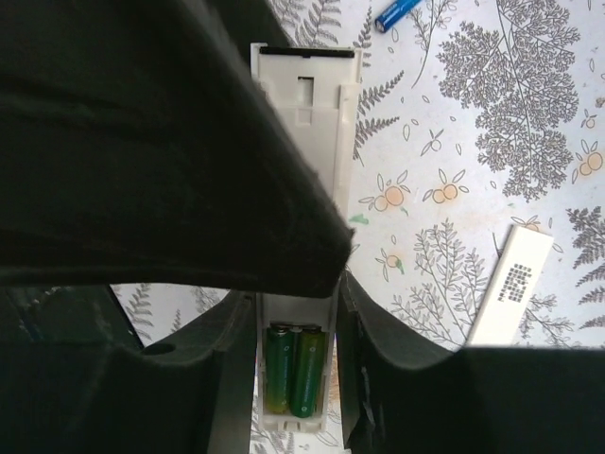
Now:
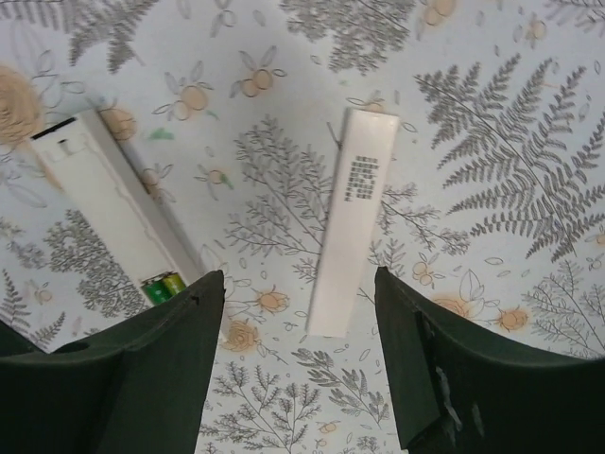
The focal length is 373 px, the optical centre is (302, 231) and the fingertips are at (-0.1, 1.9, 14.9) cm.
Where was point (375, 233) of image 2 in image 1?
[516, 334]
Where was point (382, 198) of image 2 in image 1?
[527, 303]
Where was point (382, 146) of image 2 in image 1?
[537, 258]
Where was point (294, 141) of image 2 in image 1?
[463, 243]
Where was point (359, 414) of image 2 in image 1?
out of view
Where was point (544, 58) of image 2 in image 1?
out of view
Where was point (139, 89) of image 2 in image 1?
[355, 182]
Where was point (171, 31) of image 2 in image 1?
[391, 146]
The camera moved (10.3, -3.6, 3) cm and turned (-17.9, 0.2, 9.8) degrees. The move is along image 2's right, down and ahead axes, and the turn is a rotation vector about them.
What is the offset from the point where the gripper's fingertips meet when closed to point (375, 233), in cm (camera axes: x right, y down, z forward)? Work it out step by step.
In image 1: (516, 334)
Lens distortion: small
With the camera's turn undone = (516, 334) rotated by (17.9, -0.2, -9.8) degrees = (514, 179)
Disparity in x = 514 − 375 = 139 px
Pixels from centre = 514 − 302 = 212 px
Depth = (focal length × move right − pixels from centre × move ahead) / disparity = (373 × 10.3 − 212 × 3) / 139 = (3841.9 − 636) / 139 = 3205.9 / 139 = 23.1 cm
Right of the camera = (x − centre x) × depth / focal length = (375 − 302) × 23.1 / 373 = 4.5 cm
Down from the camera = (y − centre y) × depth / focal length = (233 − 231) × 23.1 / 373 = 0.1 cm
From the fingertips = (right, down, depth) − fingertips = (4.5, 0.1, 23.1) − (-0.1, 1.9, 14.9) = (4.6, -1.8, 8.2) cm
If I closed now, would that point be between the fingertips? no
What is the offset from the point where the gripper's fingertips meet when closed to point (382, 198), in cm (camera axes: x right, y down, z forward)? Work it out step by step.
In image 1: (527, 303)
Lens distortion: small
With the camera's turn undone = (527, 303) rotated by (17.9, -0.2, -9.8) degrees = (525, 146)
Disparity in x = 525 − 382 = 143 px
Pixels from centre = 525 − 302 = 223 px
Depth = (focal length × move right − pixels from centre × move ahead) / disparity = (373 × 10.3 − 223 × 3) / 143 = (3841.9 − 669) / 143 = 3172.9 / 143 = 22.2 cm
Right of the camera = (x − centre x) × depth / focal length = (382 − 302) × 22.2 / 373 = 4.8 cm
Down from the camera = (y − centre y) × depth / focal length = (198 − 231) × 22.2 / 373 = -2.0 cm
From the fingertips = (right, down, depth) − fingertips = (4.8, -2.0, 22.2) − (-0.1, 1.9, 14.9) = (4.9, -3.9, 7.3) cm
If I closed now, would that point be between the fingertips? no
